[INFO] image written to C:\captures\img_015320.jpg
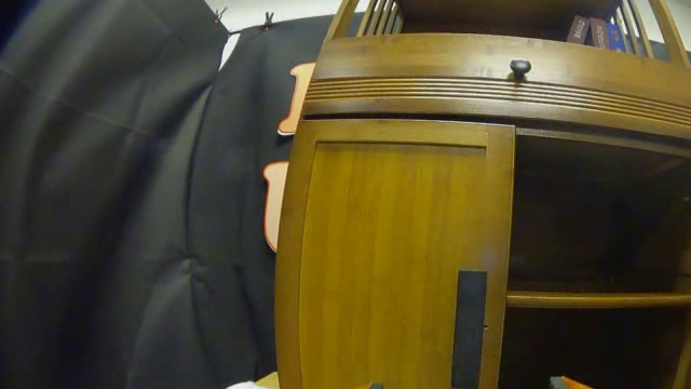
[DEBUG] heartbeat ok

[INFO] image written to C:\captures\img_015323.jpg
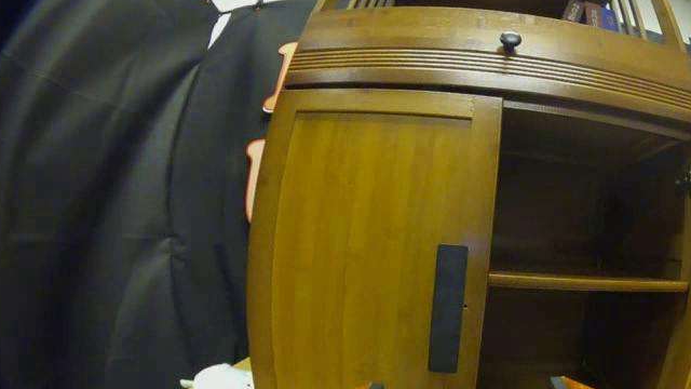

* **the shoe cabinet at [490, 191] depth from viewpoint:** 33 centimeters.
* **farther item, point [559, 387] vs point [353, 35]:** Point [353, 35].
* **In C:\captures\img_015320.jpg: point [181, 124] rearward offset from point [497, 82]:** 69 centimeters.
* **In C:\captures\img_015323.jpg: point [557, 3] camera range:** 66 centimeters.
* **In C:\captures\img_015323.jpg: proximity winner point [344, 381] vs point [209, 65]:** Point [344, 381].
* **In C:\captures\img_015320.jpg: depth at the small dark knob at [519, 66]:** 35 centimeters.
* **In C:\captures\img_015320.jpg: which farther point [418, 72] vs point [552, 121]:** Point [418, 72].
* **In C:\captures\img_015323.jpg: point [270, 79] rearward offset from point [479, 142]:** 76 centimeters.
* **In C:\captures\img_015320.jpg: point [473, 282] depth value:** 31 centimeters.
